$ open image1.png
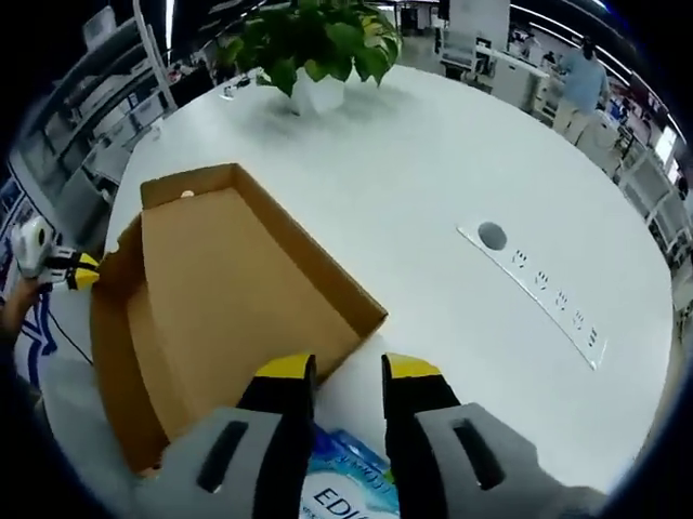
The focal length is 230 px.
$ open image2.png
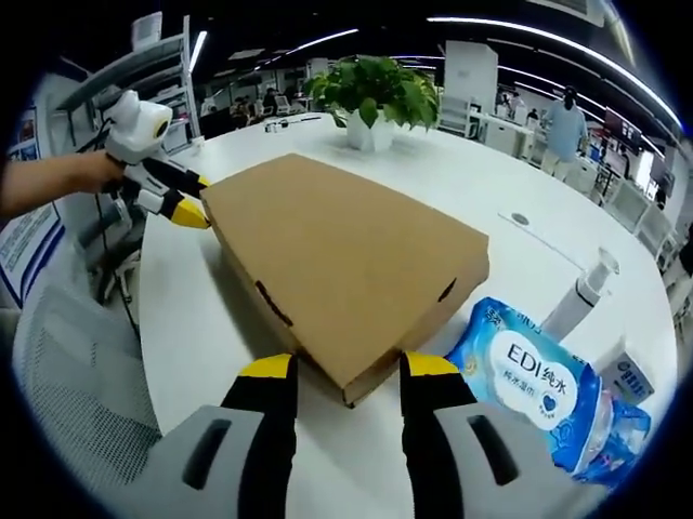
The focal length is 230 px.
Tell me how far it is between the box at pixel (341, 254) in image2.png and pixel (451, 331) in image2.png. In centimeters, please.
Around 13.9 centimeters.
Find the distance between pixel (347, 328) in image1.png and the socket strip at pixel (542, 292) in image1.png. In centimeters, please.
Around 23.1 centimeters.
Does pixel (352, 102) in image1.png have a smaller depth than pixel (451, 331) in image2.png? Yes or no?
No.
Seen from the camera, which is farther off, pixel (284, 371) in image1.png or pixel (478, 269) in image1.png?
Pixel (478, 269) in image1.png.
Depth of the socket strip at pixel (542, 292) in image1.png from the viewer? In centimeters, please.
Around 19.4 centimeters.
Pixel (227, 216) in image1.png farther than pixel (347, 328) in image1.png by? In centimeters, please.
Around 6.3 centimeters.
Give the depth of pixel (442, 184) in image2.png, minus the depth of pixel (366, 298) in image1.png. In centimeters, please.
26.2 centimeters.
